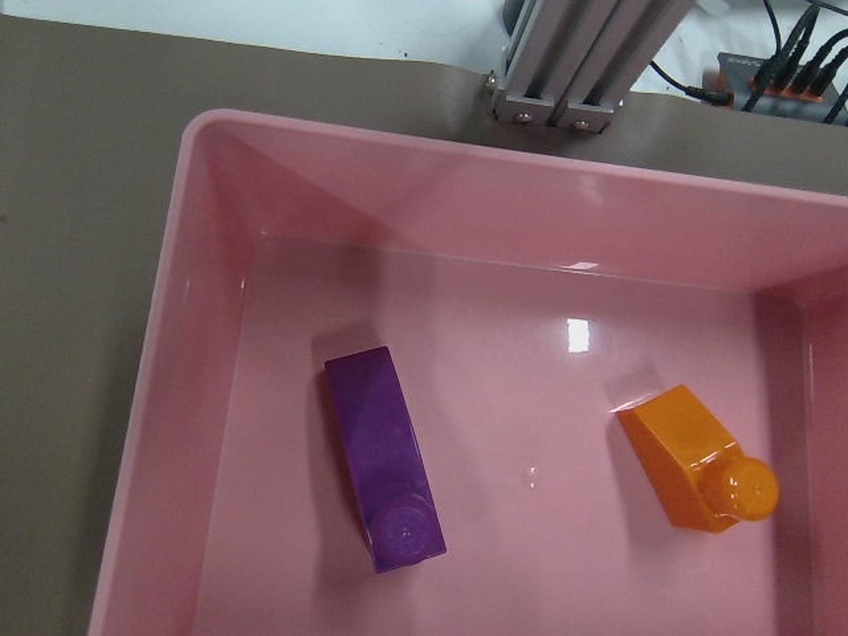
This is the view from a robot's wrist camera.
Grasp planning: width of the orange block in cm?
Around 4.5 cm.
Can u tell how long the orange block is
Report lengths in cm.
Around 6.6 cm.
In terms of distance to the camera, which is greater: the orange block or the pink box?
The pink box.
